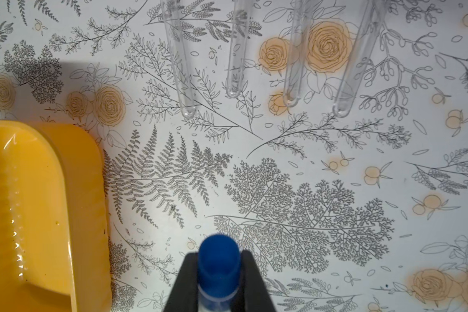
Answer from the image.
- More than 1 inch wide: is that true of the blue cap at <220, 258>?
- No
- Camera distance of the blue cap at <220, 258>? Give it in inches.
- 3.3 inches
